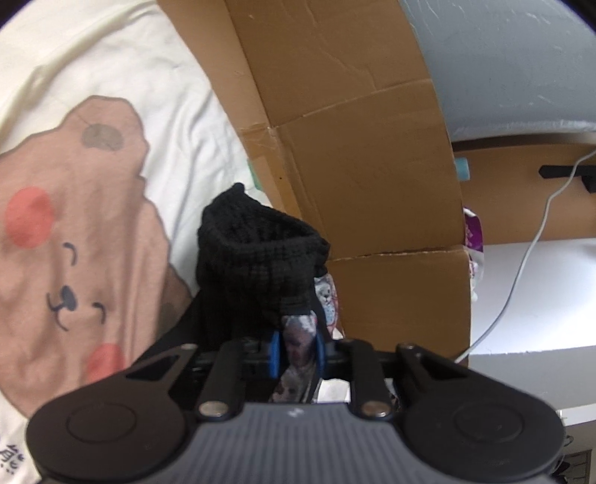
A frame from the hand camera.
What's the distance from my viewpoint to the surface at (170, 101)?
[1] 5 centimeters
[2] 2 centimeters
[3] 9 centimeters
[4] 19 centimeters
Answer: 4
Checking: how far is the cream bedsheet located at (112, 67) from my camera right now?
[1] 8 centimeters
[2] 13 centimeters
Answer: 2
What's the spatial distance between the cream bedsheet located at (112, 67) and the surface at (504, 198)?
[1] 20 centimeters
[2] 38 centimeters
[3] 71 centimeters
[4] 10 centimeters
Answer: 3
